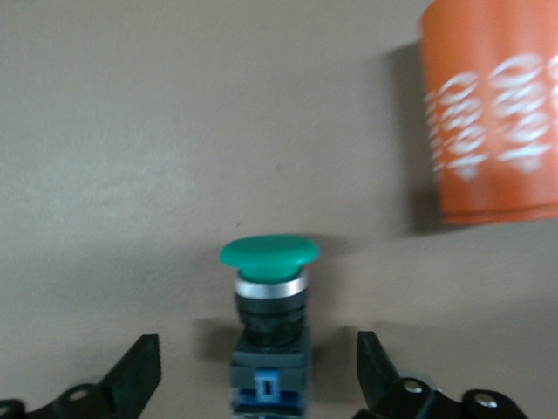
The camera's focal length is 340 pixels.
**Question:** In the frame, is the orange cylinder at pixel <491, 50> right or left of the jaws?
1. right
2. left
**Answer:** 1.

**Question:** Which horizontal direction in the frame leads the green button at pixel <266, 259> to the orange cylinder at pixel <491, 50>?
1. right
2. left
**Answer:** 1.

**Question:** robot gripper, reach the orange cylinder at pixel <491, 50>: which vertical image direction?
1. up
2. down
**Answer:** 1.

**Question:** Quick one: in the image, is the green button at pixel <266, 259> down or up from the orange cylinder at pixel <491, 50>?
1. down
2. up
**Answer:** 1.

